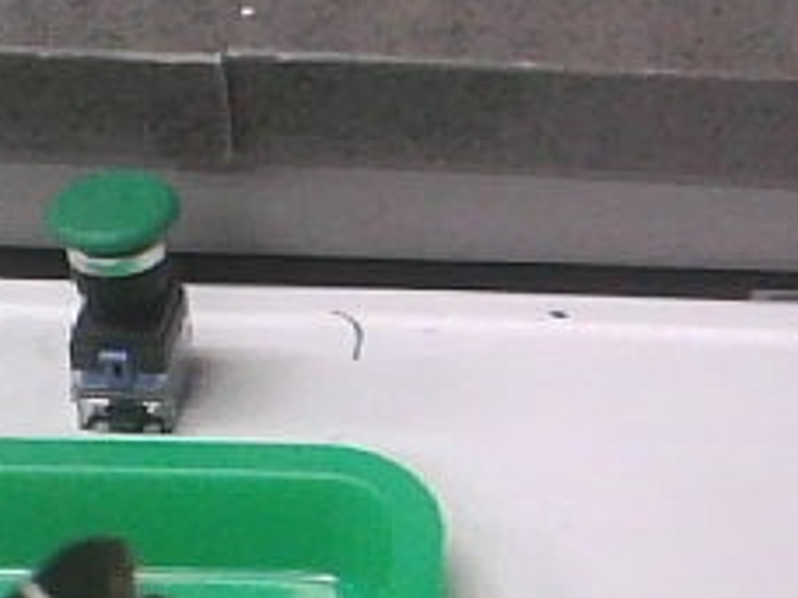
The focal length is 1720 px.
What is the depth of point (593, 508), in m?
0.517
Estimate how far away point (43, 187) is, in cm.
58.3
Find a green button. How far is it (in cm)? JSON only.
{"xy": [113, 211], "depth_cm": 51.0}
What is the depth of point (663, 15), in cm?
58.7
